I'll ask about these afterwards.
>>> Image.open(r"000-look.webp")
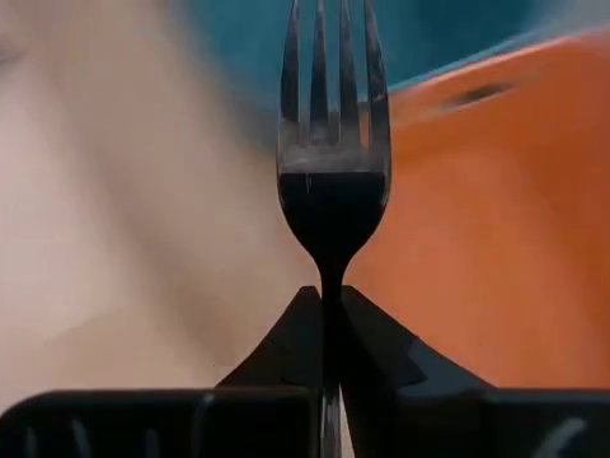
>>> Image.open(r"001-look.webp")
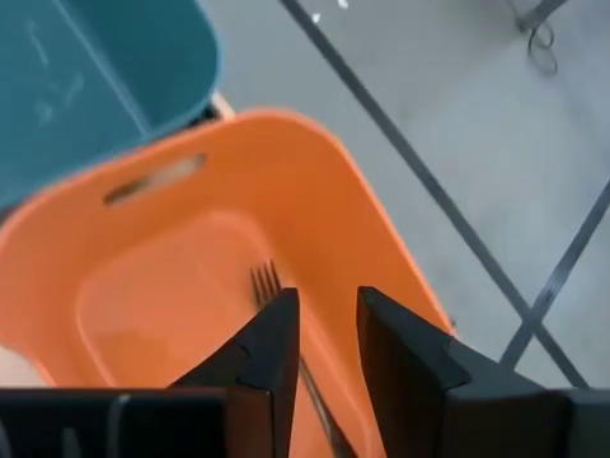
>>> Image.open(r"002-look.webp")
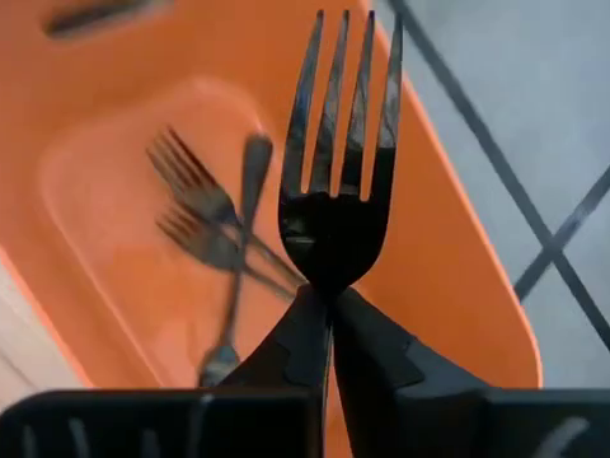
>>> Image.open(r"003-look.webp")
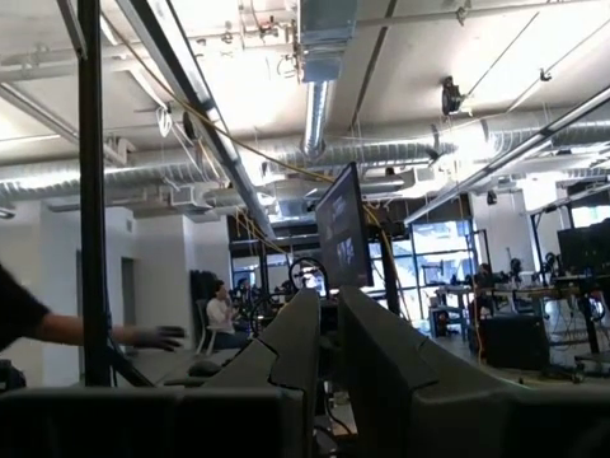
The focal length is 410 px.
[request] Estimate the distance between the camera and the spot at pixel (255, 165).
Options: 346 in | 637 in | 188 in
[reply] 188 in
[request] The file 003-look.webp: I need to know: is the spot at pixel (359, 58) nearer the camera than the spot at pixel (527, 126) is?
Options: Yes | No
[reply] Yes
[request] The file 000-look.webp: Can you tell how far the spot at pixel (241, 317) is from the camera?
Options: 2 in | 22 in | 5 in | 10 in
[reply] 10 in
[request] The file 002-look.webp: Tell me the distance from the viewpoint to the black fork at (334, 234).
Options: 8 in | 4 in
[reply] 4 in
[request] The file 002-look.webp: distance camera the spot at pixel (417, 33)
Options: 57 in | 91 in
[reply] 57 in
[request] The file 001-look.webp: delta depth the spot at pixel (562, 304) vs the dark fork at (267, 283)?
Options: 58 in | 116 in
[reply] 58 in
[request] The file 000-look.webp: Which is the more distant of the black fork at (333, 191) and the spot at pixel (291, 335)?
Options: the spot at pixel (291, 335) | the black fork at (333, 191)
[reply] the black fork at (333, 191)
